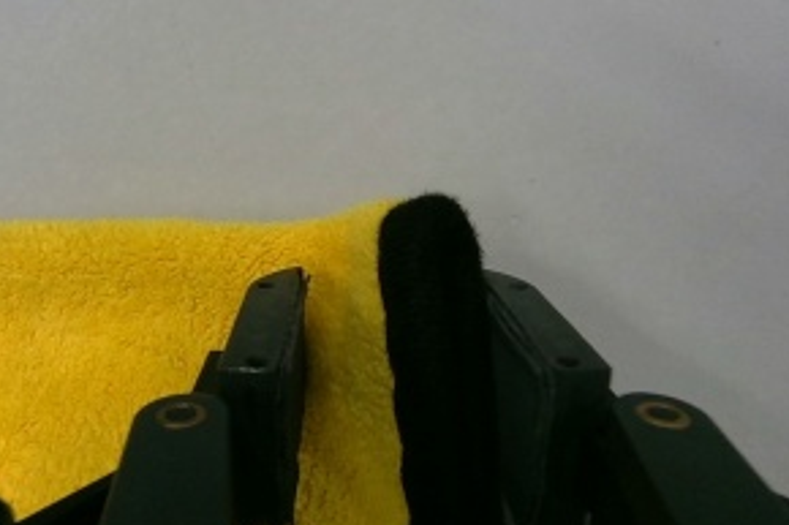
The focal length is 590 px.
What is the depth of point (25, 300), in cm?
12.1
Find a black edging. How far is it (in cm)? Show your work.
Location: (431, 278)
Edges: (395, 408), (493, 398)
Apparent size = √((493 − 395)² + (408 − 398)²) = 99 px
Actual size ≈ 1.3 cm
Distance = focal length × actual size / apparent size = 590 × 1.3 / 99 = 7.7 cm
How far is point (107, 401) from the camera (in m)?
0.10
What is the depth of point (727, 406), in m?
0.10
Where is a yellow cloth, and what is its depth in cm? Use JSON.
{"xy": [4, 330], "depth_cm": 12.1}
